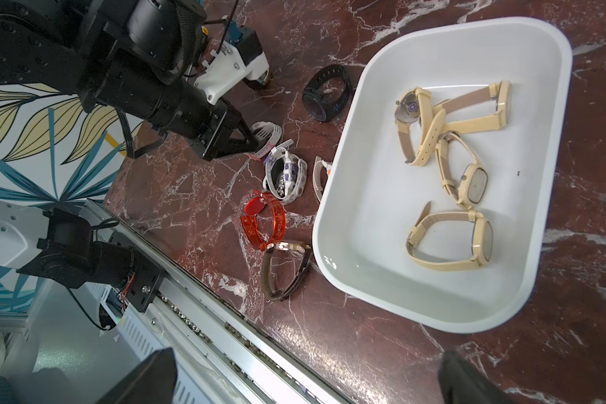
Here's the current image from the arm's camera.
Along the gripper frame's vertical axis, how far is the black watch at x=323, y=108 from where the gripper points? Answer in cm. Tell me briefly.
You'd move 3.9 centimetres up.

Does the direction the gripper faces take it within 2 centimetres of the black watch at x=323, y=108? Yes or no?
No

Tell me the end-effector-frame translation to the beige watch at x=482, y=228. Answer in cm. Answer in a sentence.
The gripper should go 14.6 centimetres right, 2.5 centimetres down and 13.1 centimetres forward.

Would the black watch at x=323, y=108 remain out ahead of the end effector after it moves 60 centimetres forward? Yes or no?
No

